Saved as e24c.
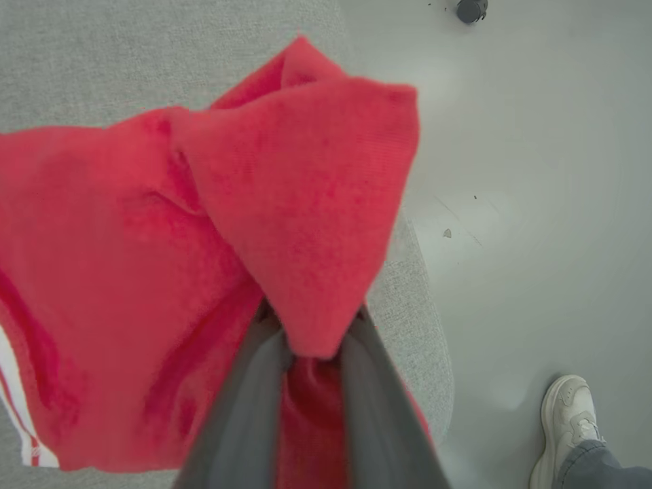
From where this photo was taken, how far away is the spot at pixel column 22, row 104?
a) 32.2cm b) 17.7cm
b) 17.7cm
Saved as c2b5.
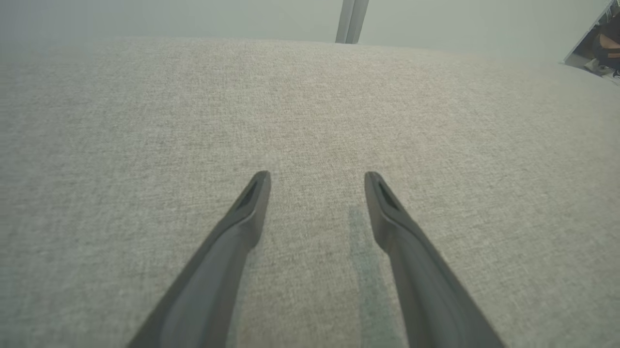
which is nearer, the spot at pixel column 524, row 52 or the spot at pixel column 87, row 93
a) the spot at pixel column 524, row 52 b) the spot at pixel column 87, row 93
b) the spot at pixel column 87, row 93
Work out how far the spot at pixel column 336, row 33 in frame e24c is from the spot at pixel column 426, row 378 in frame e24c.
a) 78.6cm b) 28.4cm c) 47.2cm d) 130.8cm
b) 28.4cm
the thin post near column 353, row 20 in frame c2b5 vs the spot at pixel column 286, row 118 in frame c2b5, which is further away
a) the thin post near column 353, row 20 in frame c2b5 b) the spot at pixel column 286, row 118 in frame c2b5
a) the thin post near column 353, row 20 in frame c2b5
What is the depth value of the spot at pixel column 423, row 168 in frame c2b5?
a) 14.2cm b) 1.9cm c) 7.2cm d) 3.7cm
a) 14.2cm
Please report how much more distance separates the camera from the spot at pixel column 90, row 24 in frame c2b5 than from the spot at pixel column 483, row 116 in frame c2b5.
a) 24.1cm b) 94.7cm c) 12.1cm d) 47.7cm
a) 24.1cm
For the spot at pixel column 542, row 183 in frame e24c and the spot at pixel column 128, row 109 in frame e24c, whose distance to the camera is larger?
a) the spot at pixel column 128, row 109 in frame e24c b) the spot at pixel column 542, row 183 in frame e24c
b) the spot at pixel column 542, row 183 in frame e24c
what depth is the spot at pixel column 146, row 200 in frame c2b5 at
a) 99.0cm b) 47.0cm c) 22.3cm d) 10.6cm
d) 10.6cm
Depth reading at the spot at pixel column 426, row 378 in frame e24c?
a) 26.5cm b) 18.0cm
a) 26.5cm
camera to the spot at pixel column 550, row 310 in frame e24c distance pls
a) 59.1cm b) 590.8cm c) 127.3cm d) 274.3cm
a) 59.1cm
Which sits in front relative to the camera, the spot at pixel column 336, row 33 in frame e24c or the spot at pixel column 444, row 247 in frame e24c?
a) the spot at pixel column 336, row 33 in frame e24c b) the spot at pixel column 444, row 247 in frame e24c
a) the spot at pixel column 336, row 33 in frame e24c
